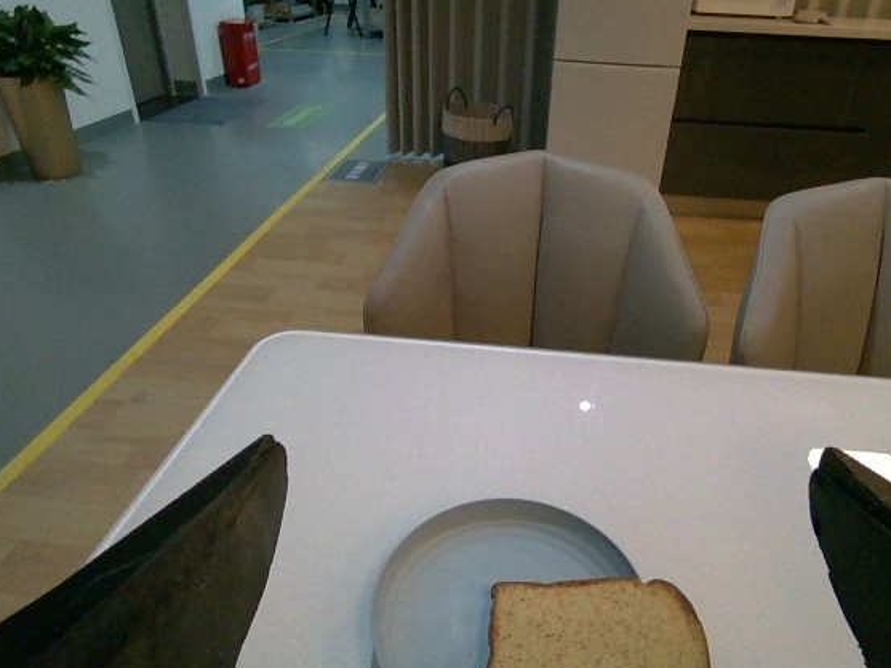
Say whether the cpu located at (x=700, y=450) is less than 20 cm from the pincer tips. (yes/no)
I can't see the cpu here.
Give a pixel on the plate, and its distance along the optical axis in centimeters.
(x=442, y=577), 49.3 cm
